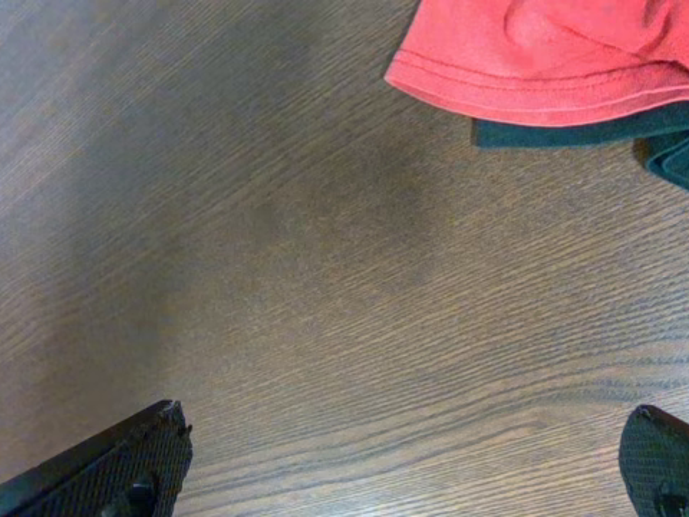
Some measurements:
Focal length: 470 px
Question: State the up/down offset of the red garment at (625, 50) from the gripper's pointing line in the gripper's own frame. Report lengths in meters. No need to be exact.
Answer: Up 0.07 metres

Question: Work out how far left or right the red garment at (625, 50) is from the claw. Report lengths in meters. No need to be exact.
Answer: Right 0.09 metres

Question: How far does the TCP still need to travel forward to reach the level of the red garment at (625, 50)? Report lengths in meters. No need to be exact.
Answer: 0.14 metres

